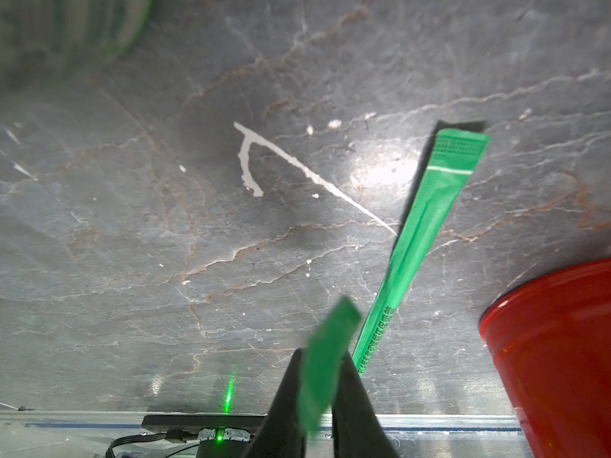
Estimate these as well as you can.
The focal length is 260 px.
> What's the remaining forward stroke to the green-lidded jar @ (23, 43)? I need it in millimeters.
Close to 8 mm.
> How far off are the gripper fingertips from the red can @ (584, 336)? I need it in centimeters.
Approximately 10.2 cm.
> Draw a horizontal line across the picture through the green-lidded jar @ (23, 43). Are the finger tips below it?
Yes.
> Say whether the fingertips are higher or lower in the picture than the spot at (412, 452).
The fingertips are higher in the picture.
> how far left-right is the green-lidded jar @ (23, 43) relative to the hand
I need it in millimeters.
About 69 mm left.
